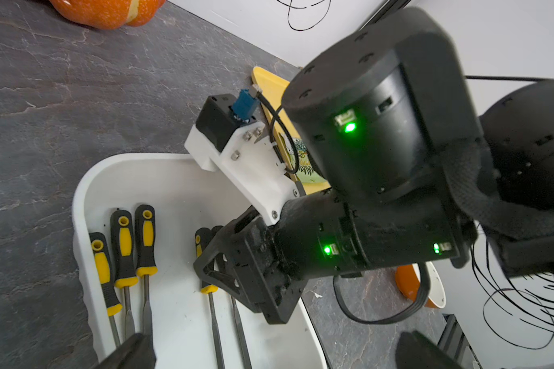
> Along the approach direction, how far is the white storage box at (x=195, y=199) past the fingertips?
20.6 cm
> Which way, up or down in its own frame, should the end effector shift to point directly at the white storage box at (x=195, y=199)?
down
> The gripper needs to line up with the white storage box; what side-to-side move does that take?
left by 8.9 cm
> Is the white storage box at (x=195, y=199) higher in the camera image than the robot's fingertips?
yes
